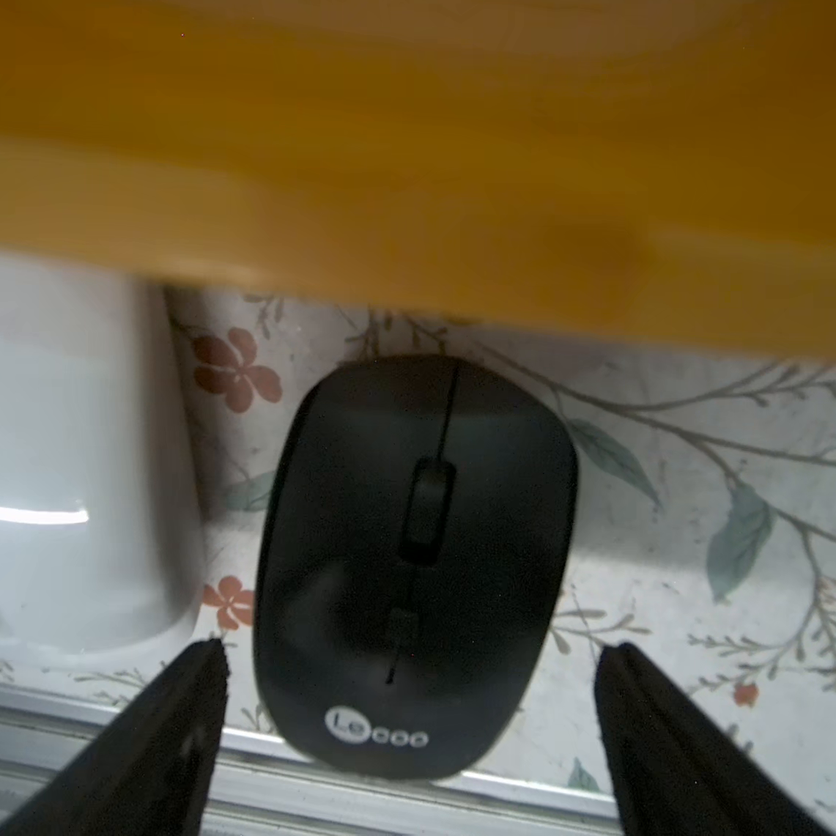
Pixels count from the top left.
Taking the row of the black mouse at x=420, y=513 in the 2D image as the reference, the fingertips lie below it.
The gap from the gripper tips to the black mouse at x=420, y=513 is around 0.03 m.
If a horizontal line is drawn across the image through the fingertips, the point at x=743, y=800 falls below it.
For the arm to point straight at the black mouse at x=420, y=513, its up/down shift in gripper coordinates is 0.03 m up.
